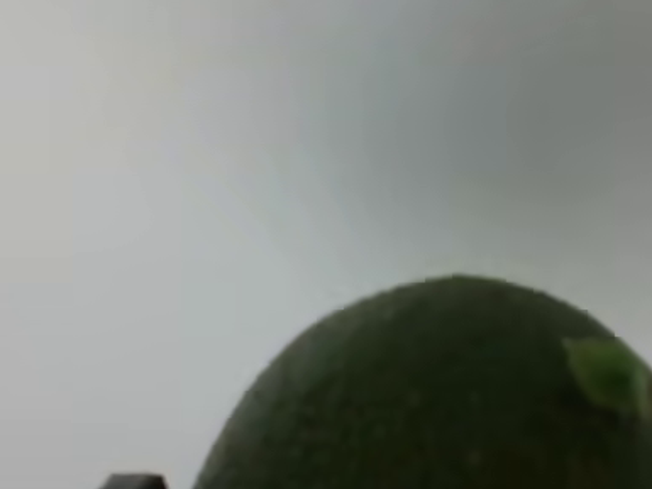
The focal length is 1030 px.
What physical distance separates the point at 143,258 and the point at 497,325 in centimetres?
11.0

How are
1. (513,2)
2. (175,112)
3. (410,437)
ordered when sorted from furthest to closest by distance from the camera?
(175,112) > (513,2) > (410,437)

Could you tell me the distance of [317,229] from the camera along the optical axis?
0.585 feet

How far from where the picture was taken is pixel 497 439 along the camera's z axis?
8.2 centimetres

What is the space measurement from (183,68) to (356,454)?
94 mm

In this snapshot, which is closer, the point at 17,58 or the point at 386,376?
the point at 386,376

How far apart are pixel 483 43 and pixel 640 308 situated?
58mm

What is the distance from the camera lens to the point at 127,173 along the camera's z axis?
178 millimetres

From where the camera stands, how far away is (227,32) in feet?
0.519

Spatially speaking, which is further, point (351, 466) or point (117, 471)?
point (117, 471)

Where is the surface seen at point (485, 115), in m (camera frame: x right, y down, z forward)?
(0.025, -0.020, 0.159)

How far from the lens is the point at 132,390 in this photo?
0.210 metres

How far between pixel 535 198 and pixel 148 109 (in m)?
0.064

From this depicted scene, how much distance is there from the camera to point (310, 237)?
18.0cm

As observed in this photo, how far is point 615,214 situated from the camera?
16.6cm

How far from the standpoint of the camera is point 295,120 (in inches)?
6.54

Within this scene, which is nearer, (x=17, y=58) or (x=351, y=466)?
(x=351, y=466)

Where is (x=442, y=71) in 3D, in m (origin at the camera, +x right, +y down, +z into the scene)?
(0.018, -0.026, 0.156)

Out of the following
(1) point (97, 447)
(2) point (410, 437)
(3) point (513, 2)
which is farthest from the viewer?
(1) point (97, 447)

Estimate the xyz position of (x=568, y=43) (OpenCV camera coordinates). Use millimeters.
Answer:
(35, -29, 149)

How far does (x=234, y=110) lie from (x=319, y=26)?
0.021 m

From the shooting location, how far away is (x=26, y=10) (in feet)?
0.532

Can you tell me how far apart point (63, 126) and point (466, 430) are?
0.112 meters
